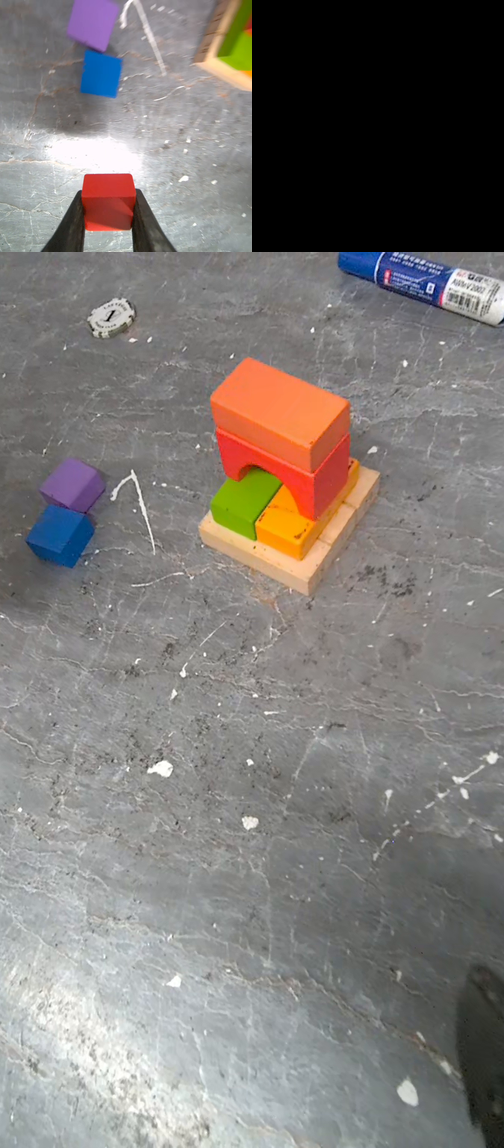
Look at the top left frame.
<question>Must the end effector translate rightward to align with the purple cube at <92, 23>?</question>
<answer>no</answer>
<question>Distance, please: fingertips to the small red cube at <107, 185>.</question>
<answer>0.020 m</answer>
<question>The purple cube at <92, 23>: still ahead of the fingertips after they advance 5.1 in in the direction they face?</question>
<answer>no</answer>
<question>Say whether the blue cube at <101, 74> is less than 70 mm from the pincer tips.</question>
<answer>no</answer>
